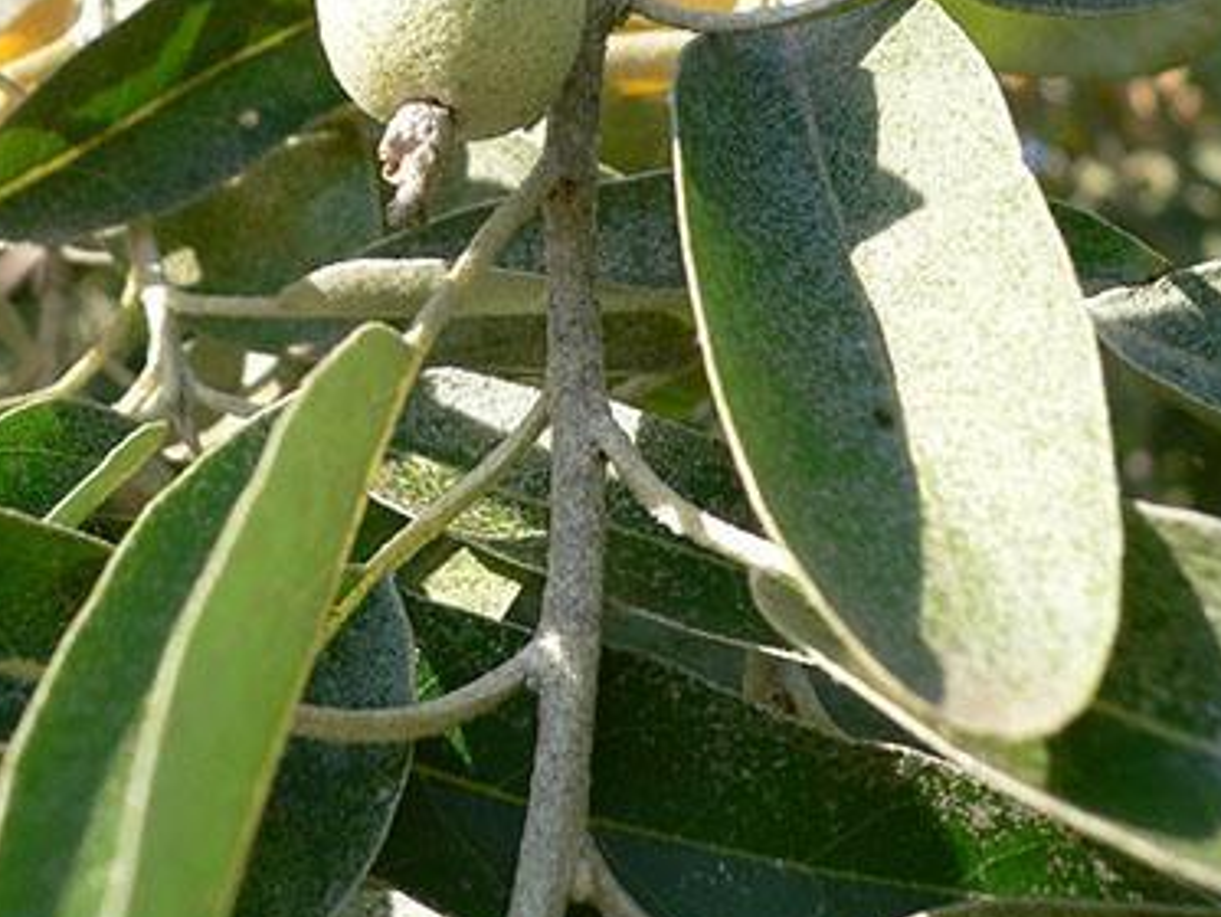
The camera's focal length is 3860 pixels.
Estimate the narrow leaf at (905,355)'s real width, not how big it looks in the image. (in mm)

15

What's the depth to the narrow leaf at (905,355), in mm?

158

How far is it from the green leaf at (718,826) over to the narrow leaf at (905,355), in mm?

24

